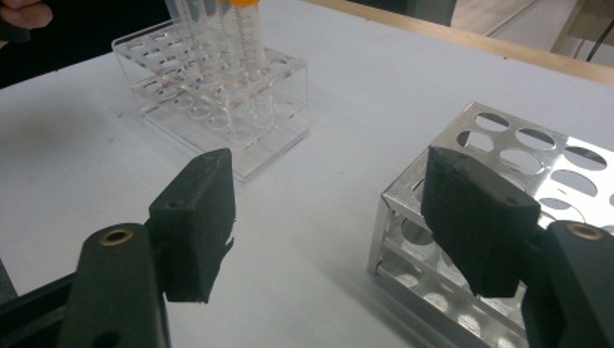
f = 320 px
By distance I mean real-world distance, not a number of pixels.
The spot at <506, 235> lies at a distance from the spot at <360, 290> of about 13.3 cm.
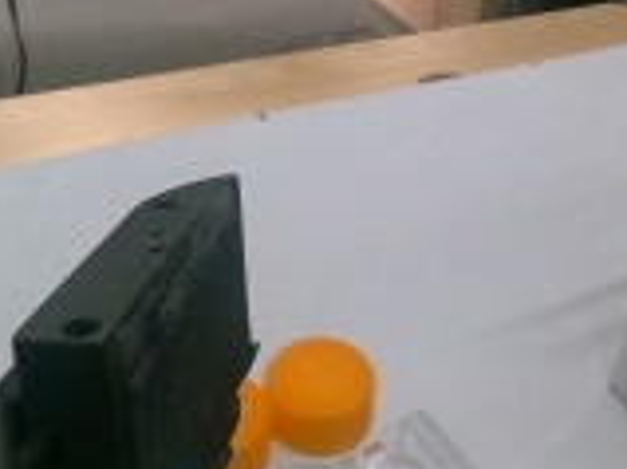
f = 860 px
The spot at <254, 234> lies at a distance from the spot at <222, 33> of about 180.7 cm.
